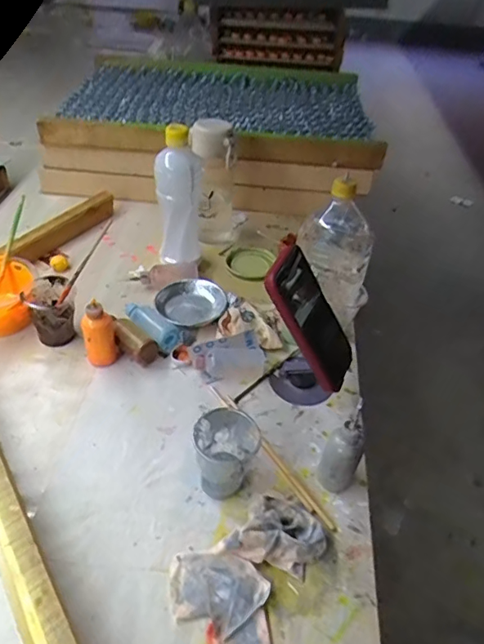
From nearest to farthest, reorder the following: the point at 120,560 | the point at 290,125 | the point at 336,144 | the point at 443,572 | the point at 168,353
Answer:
1. the point at 120,560
2. the point at 168,353
3. the point at 336,144
4. the point at 290,125
5. the point at 443,572

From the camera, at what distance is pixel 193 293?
2.471ft

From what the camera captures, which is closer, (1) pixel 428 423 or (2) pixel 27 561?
(2) pixel 27 561

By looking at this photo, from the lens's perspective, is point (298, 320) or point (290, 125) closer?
point (298, 320)

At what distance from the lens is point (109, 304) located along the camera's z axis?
0.76m

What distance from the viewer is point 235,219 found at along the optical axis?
94.3 cm

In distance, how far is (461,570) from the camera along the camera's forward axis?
4.556ft

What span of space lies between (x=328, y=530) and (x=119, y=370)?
31.3cm

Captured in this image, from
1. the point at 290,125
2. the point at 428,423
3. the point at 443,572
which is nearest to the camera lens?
the point at 290,125

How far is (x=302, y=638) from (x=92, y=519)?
224mm

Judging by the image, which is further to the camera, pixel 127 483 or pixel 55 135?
pixel 55 135

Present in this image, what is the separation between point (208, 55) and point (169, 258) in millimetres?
1006

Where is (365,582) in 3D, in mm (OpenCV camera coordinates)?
(114, 242, 471)

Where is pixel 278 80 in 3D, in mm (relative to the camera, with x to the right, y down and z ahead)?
(77, -511, 1089)

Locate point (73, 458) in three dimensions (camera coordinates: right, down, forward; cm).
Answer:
(-18.3, 14.9, 55.2)

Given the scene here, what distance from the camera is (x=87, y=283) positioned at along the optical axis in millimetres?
805

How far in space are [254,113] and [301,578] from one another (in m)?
0.81

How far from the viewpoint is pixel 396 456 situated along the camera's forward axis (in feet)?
5.47

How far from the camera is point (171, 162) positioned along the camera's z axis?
689 millimetres

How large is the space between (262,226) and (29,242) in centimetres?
39.5

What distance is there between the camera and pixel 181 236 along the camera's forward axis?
75.6cm

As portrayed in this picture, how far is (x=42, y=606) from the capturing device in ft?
1.28

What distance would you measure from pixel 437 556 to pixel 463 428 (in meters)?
0.50
